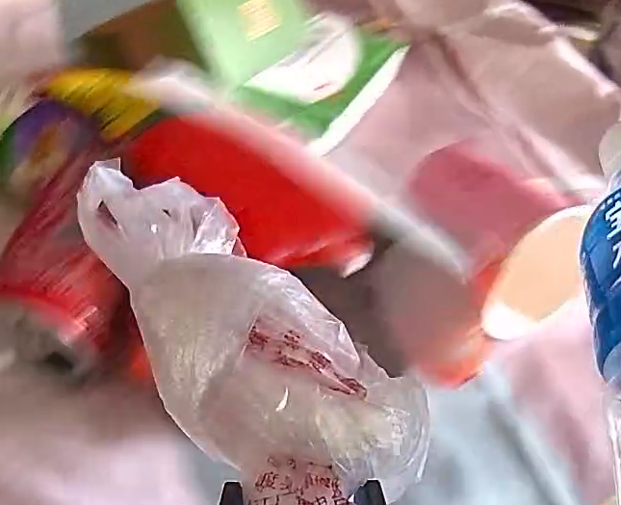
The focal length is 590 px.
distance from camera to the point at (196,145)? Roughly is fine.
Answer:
~21 centimeters.
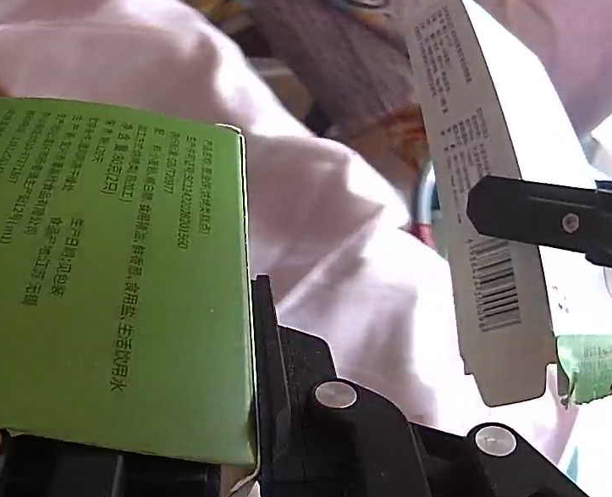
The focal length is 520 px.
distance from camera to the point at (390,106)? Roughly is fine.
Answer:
~47 centimeters.
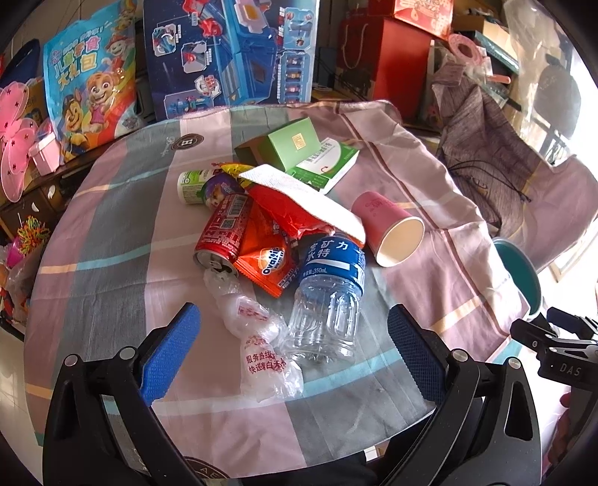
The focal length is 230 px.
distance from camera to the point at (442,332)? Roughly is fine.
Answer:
~21 centimeters.
